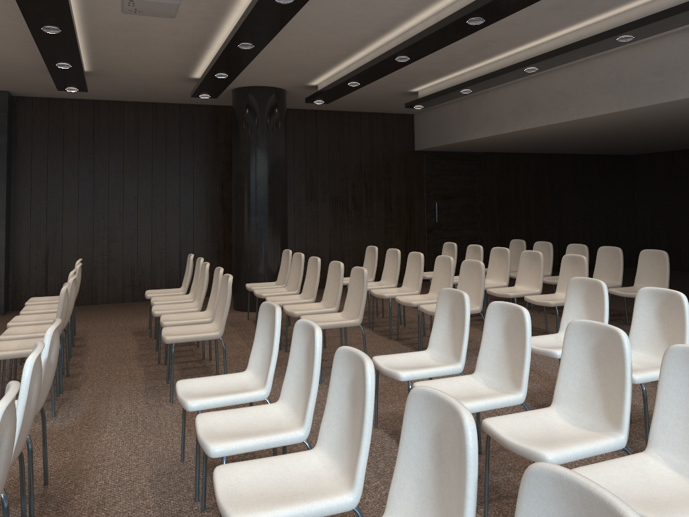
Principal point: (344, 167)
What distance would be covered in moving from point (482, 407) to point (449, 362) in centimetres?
76

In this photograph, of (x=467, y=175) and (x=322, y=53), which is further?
(x=467, y=175)

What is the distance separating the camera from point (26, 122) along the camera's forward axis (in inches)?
347

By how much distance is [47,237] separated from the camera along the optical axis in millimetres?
8804

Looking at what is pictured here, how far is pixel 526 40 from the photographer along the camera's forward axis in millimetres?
6200

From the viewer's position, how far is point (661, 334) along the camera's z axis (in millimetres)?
3698

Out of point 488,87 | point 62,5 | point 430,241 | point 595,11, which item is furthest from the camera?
point 430,241

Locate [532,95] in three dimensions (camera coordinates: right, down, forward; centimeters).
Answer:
(256, -98, 804)

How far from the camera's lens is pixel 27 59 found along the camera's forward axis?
6.66m

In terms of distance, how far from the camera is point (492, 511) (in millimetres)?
2782

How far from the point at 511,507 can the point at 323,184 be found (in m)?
7.84

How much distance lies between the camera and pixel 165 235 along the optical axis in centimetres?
944

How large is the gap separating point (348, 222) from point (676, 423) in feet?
27.5

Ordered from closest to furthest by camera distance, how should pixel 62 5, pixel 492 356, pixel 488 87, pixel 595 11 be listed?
1. pixel 492 356
2. pixel 62 5
3. pixel 595 11
4. pixel 488 87

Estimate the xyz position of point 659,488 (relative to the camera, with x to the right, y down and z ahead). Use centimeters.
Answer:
(110, 112, 206)

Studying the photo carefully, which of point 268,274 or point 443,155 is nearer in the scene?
point 268,274

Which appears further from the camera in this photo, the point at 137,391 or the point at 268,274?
the point at 268,274

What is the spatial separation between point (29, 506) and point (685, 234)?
40.7 ft

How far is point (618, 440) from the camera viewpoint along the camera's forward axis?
2437mm

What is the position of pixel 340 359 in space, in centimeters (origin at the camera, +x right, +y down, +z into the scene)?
(-2, 77, 236)

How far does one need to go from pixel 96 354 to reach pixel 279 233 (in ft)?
9.97

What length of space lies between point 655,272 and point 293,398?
5274 millimetres

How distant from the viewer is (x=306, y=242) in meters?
10.3
